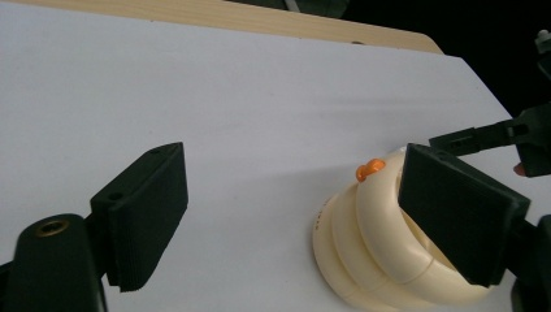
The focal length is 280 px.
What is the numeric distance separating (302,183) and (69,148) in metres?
0.197

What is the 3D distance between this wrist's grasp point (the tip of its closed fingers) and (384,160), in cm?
10.5

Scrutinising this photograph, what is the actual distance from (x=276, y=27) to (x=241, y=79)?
0.161 m

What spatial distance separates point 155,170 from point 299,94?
281 millimetres

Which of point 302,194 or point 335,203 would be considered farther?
point 302,194

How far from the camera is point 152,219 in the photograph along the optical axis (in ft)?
0.251

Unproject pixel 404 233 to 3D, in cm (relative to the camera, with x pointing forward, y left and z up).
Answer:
(16.1, -7.5, -4.5)

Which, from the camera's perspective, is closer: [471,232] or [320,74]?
[471,232]

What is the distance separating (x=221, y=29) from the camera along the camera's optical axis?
0.355 metres

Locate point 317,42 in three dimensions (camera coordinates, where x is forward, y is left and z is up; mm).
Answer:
(417, -65, 168)

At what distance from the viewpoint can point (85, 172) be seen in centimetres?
21.0

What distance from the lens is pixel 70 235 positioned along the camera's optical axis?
6.1 centimetres

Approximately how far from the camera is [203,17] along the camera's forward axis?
0.383 meters

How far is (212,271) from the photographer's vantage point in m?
0.206

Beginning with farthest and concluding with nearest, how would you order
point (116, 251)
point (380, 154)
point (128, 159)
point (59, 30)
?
point (380, 154) > point (59, 30) > point (128, 159) > point (116, 251)

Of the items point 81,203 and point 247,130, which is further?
point 247,130

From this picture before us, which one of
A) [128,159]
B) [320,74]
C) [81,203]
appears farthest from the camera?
[320,74]

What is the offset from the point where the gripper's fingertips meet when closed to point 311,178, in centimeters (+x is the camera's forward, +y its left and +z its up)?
(17.0, -2.6, -1.7)

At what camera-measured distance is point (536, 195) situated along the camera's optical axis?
16.13 inches

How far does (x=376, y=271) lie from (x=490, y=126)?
0.157 meters

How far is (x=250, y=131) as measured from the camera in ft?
0.937

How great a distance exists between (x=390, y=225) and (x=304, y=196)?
0.364ft

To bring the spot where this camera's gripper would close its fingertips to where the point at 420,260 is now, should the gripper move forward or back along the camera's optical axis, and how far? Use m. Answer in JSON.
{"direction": "forward", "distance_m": 0.044}

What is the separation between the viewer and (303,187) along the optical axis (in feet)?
0.896

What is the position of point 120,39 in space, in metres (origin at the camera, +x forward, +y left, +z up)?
(0.289, 0.159, 0.120)

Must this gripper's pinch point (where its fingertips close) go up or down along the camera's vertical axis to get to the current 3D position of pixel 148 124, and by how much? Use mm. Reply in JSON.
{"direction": "up", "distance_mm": 35}

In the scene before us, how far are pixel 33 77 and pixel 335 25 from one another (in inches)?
17.55
